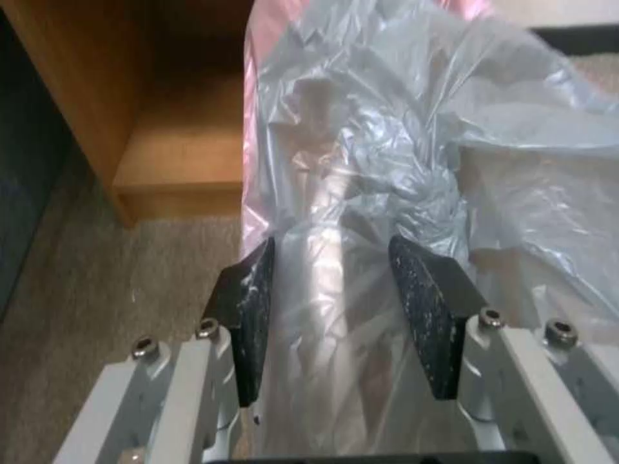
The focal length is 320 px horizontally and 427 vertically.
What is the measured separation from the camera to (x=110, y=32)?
41.5 centimetres

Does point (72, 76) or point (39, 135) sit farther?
point (39, 135)

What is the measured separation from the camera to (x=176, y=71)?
20.92 inches

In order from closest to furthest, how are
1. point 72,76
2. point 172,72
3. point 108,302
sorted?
point 72,76 → point 108,302 → point 172,72

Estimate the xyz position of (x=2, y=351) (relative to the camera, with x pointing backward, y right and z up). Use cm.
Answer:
(-38.7, -38.4, -10.8)

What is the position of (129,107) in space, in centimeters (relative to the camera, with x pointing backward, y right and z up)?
(-45.6, -26.5, 14.1)

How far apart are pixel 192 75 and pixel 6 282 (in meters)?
0.342

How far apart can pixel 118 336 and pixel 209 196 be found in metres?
0.181

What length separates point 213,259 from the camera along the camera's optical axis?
0.457 meters

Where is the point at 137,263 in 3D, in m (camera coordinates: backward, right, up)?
(-0.449, -0.248, -0.030)

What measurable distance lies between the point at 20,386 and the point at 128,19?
39.0 cm

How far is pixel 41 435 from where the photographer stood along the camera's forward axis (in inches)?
13.75

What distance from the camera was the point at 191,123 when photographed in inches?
18.70

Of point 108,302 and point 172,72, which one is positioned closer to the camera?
point 108,302

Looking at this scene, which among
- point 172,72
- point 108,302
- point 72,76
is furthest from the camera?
point 172,72

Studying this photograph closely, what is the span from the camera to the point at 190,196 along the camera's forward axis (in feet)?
1.482

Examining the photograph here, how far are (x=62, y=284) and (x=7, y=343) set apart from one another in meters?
0.074

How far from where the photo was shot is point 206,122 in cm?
47.7

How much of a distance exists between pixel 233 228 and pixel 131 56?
244 millimetres

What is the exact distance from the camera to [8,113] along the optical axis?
16.58 inches

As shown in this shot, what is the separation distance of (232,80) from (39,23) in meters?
0.257

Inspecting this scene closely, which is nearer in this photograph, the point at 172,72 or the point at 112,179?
the point at 112,179

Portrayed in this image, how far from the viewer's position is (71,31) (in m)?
0.347
